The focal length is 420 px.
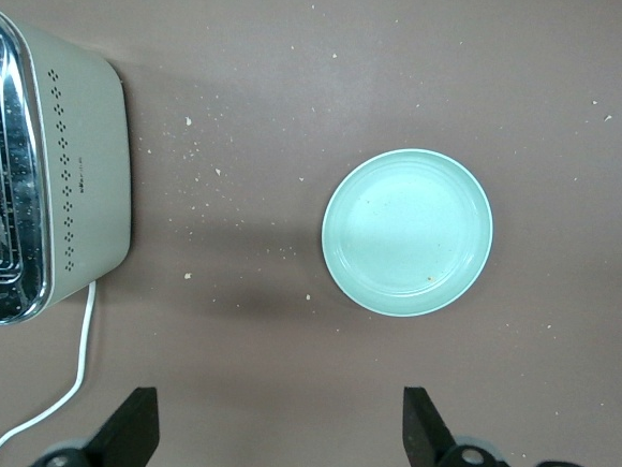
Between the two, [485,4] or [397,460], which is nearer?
[485,4]

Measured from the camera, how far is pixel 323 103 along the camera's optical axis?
0.477 meters

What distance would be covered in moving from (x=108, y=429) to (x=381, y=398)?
1.608ft

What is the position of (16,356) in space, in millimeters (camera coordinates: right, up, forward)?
(-385, -161, 533)

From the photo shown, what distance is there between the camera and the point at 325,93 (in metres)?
0.475

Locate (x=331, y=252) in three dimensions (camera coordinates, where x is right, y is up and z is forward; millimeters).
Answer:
(25, -23, 497)

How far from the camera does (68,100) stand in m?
0.347

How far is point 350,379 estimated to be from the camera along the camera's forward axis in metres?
0.547

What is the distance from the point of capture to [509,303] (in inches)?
20.77

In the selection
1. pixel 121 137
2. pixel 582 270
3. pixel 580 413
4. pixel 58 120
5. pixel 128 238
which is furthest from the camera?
pixel 580 413

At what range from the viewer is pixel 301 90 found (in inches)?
18.67

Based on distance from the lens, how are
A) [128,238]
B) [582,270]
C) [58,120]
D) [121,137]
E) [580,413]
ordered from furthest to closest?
[580,413] > [582,270] > [128,238] > [121,137] > [58,120]

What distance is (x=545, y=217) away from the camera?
1.659ft

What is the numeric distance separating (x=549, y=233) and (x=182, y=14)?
1.640 ft

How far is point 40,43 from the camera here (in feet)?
1.056

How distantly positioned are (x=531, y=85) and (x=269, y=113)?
301 millimetres

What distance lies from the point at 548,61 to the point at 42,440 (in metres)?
0.804

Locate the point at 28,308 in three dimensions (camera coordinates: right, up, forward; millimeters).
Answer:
(-230, -61, 332)

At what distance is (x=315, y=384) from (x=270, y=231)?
0.215m

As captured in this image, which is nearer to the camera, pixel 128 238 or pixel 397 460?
pixel 128 238

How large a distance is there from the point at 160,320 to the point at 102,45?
330 millimetres

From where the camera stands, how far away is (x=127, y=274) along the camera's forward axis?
1.687 ft

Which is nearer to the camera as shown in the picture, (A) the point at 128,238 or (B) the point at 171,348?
(A) the point at 128,238
